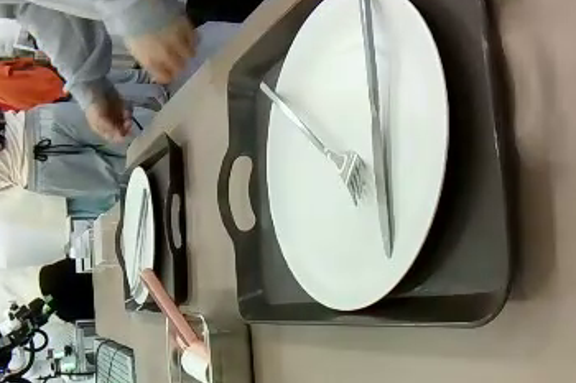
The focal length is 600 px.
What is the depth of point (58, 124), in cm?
176.2
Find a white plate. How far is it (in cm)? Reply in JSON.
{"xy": [139, 193], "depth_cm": 112.5}
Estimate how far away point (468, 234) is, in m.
0.373
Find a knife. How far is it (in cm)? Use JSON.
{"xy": [380, 161], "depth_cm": 42.5}
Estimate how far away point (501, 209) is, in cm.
31.9
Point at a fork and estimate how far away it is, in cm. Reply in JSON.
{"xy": [348, 161], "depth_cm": 46.9}
